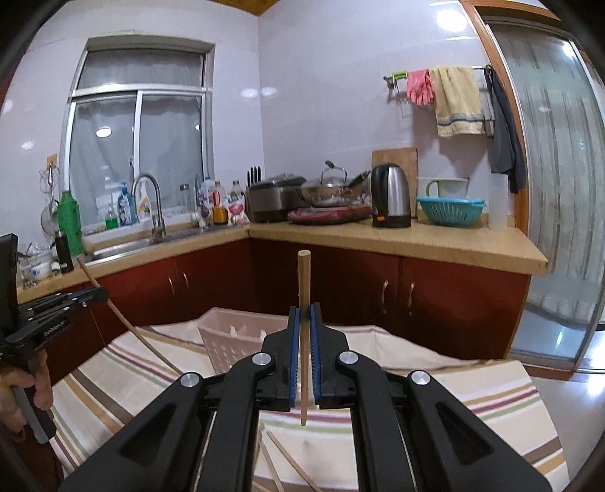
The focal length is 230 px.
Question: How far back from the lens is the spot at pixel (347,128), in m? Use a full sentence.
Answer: Looking through the camera, the spot at pixel (347,128) is about 1.191 metres away.

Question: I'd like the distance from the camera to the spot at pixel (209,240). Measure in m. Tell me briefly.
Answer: The spot at pixel (209,240) sits 0.931 metres from the camera.

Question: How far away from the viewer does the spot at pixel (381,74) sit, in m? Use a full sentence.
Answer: From where the picture was taken, the spot at pixel (381,74) is about 0.934 metres away.

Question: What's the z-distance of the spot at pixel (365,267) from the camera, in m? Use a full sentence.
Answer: Measured from the camera, the spot at pixel (365,267) is 0.679 metres away.

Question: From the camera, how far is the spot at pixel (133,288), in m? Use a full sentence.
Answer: The z-distance from the camera to the spot at pixel (133,288) is 0.695 metres.

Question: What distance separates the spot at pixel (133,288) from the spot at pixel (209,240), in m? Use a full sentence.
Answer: A straight line from the spot at pixel (133,288) to the spot at pixel (209,240) would be 0.384 metres long.

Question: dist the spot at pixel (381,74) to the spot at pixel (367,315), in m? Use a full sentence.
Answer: distance from the spot at pixel (381,74) to the spot at pixel (367,315) is roughly 1.226 metres

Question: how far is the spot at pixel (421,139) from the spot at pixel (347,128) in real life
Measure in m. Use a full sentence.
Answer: The distance from the spot at pixel (347,128) to the spot at pixel (421,139) is 0.446 metres.

